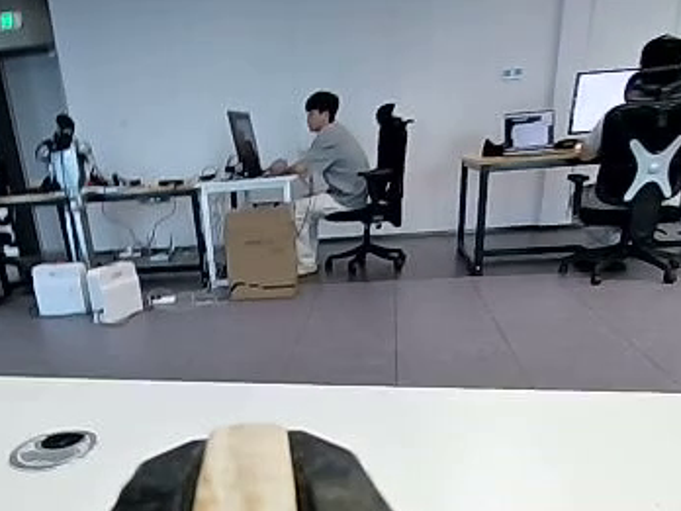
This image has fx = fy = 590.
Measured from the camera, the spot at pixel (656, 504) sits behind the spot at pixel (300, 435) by 17.9 cm.
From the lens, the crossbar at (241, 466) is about 7.3 cm away.
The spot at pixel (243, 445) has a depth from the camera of 7.9 cm.
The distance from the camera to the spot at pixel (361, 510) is 6.6 cm.
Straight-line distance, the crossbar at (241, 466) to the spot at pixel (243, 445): 0.6 cm.
